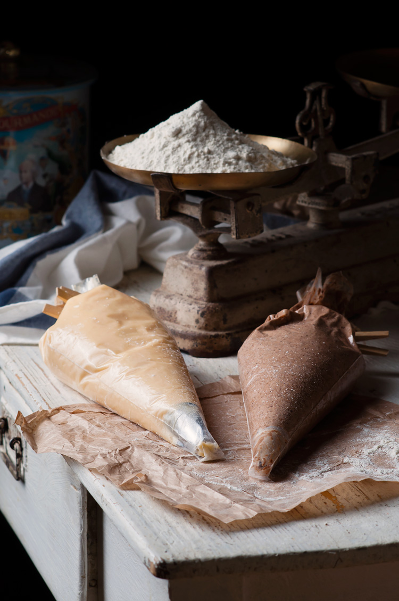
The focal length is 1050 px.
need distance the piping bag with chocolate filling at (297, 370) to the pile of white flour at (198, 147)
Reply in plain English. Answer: Estimated: 28.6 cm.
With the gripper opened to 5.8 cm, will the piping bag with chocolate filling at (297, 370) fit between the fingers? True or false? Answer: false
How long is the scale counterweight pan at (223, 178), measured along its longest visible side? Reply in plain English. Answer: Roughly 22.6 cm at its longest.
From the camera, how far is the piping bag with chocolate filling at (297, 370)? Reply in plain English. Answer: It's roughly 106.1 cm from the lens.
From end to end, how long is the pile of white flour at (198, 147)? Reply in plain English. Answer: It comes to about 20.5 cm.
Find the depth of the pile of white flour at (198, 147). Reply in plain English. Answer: The camera is 117.4 cm from the pile of white flour at (198, 147).
